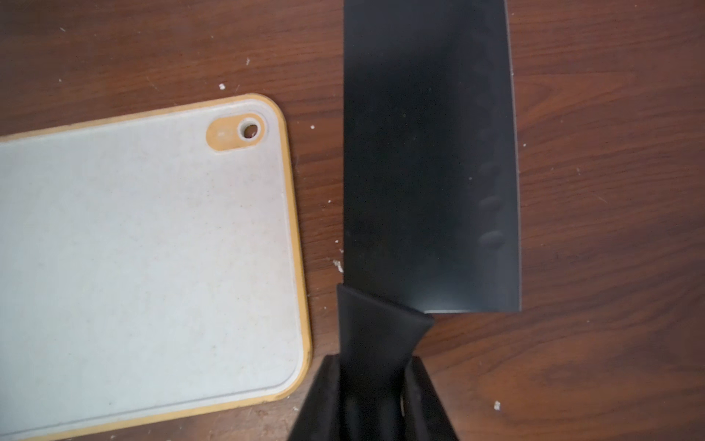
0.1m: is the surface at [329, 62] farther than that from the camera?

yes

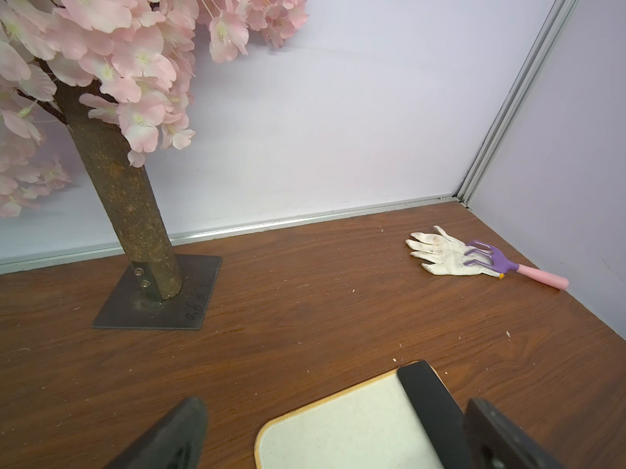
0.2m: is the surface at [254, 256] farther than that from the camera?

yes

